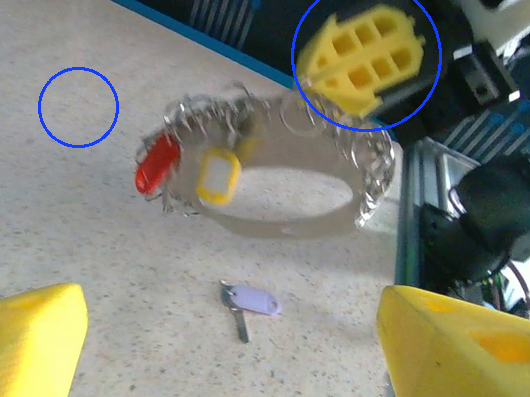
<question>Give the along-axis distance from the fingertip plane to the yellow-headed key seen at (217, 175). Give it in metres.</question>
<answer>0.122 m</answer>
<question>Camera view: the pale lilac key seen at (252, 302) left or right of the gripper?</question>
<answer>Right</answer>
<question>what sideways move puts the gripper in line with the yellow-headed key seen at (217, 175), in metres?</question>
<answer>Left by 0.008 m</answer>
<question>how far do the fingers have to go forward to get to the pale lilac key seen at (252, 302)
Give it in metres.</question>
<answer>0.186 m</answer>
